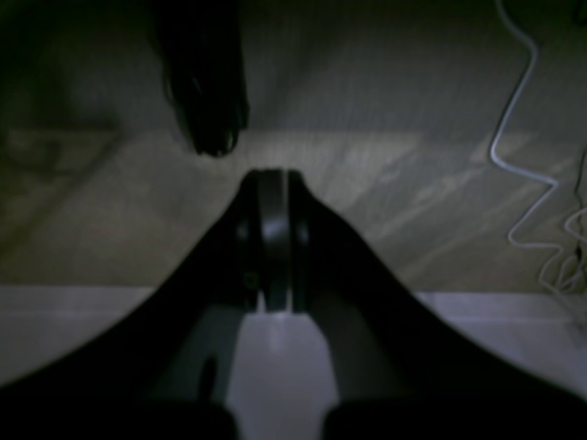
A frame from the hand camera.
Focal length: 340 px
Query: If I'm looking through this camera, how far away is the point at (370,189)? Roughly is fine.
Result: 811 mm
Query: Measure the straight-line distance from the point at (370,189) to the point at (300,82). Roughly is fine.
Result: 323 mm
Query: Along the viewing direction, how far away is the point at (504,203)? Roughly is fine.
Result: 876 mm
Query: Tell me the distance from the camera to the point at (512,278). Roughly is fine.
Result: 1170 mm
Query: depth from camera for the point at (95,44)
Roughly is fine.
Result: 539 mm
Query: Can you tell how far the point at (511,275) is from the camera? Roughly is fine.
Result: 1148 mm
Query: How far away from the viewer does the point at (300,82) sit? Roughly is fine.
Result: 599 mm
